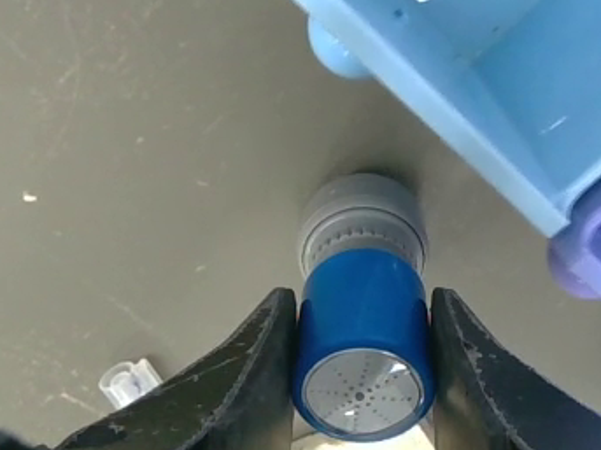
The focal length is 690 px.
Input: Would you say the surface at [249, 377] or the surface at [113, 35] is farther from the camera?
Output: surface at [113, 35]
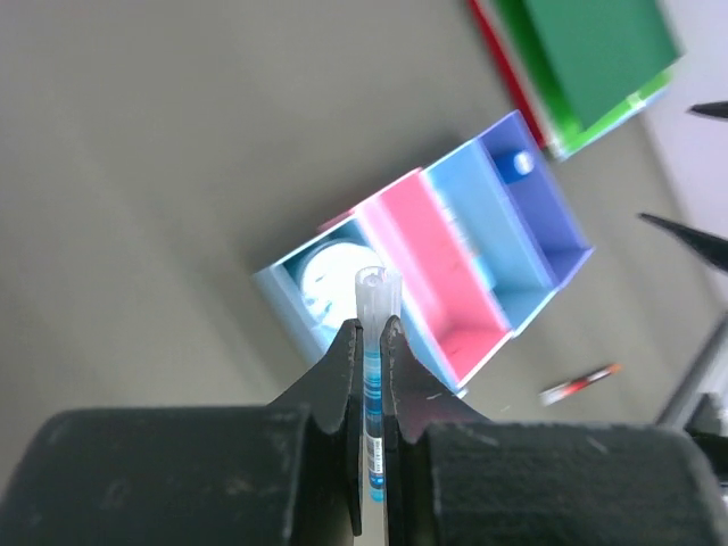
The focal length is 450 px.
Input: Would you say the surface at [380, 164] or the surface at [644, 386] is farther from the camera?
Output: surface at [644, 386]
